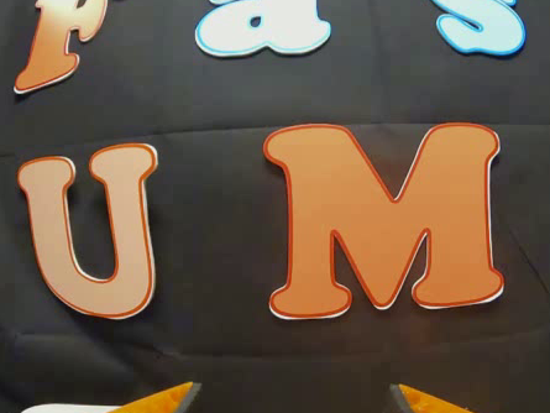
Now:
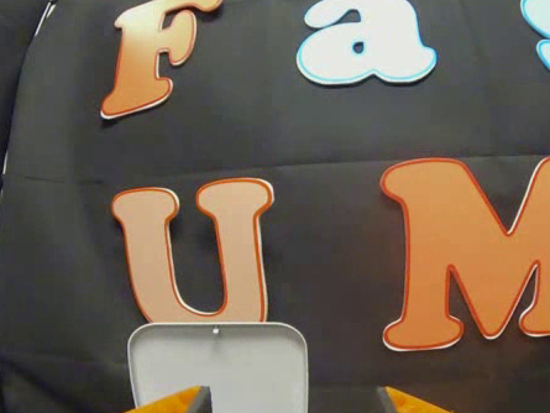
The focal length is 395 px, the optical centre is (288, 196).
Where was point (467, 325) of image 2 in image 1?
[356, 294]
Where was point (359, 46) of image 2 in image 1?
[256, 20]
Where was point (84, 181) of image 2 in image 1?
out of view
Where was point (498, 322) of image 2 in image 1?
[389, 291]
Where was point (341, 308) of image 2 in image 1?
[227, 274]
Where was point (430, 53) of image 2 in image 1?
[325, 26]
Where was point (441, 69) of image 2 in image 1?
[335, 41]
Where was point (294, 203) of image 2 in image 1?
[182, 169]
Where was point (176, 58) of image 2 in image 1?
[84, 35]
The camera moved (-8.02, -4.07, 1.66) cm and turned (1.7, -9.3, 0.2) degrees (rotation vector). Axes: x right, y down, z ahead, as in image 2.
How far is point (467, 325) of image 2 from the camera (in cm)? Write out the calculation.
In image 1: (356, 294)
Lens distortion: too large to triangulate
Depth ≈ 53.9 cm
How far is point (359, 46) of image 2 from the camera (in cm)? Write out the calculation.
In image 1: (256, 20)
Lens distortion: too large to triangulate
Depth ≈ 67.4 cm
